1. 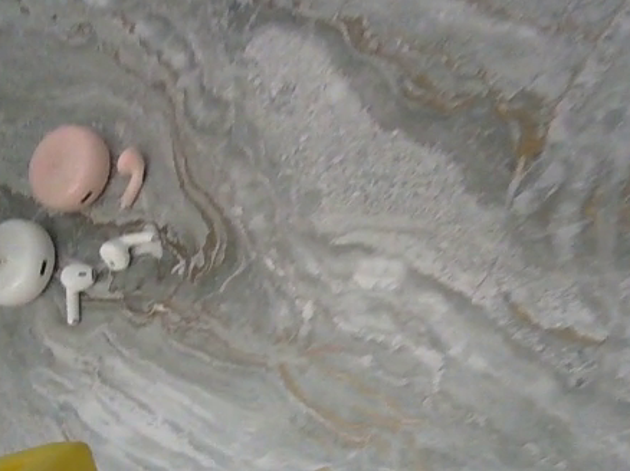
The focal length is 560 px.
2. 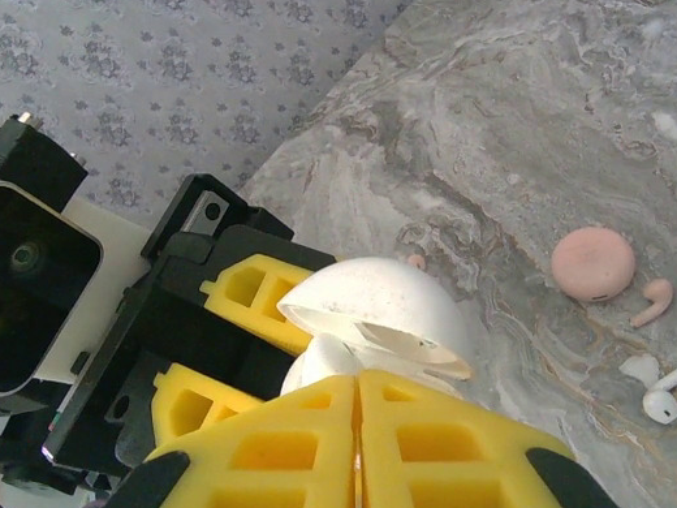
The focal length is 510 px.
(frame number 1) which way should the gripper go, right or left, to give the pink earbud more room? right
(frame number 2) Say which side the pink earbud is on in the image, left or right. right
